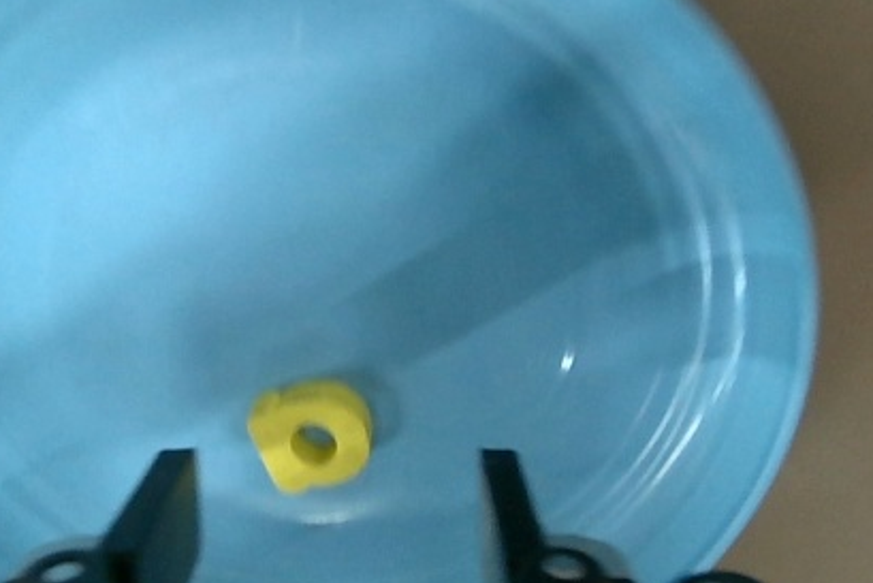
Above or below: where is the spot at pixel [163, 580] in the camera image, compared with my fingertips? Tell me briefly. The spot at pixel [163, 580] appears below the fingertips in the camera image.
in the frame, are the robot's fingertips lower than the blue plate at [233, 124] Yes.
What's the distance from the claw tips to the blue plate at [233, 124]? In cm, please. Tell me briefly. 7.5 centimetres away.
